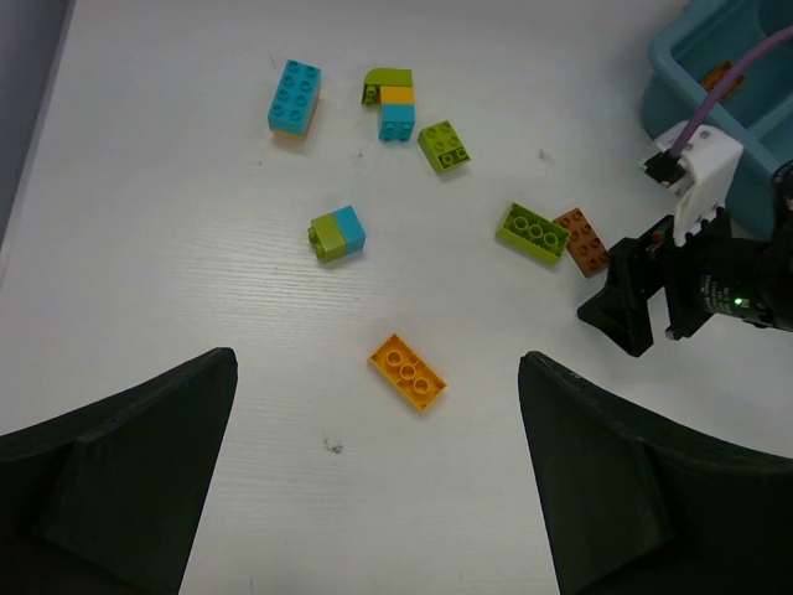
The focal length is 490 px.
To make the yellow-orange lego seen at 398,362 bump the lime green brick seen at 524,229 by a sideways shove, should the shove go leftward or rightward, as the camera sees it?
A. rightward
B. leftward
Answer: A. rightward
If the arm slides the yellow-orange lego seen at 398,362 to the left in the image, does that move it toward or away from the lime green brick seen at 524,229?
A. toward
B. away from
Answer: B. away from
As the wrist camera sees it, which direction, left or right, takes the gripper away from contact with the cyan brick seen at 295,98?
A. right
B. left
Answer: A. right
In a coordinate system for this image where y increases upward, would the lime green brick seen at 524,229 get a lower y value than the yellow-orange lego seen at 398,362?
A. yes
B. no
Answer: B. no
